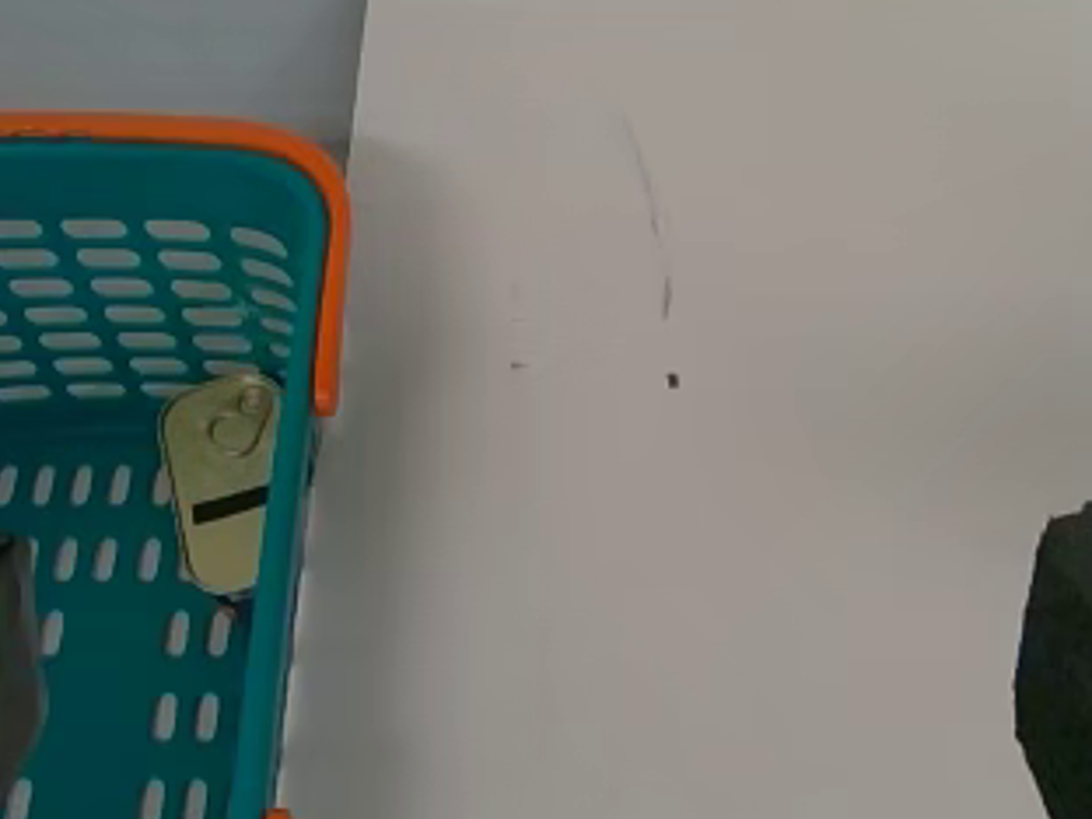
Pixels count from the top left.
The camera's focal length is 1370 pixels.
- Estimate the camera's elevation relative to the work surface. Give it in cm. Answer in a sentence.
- The camera is at 44.1 cm.
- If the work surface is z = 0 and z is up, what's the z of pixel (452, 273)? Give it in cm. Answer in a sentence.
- Its height is 0.0 cm.
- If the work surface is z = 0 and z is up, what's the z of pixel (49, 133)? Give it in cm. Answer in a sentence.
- It's 4.2 cm up.
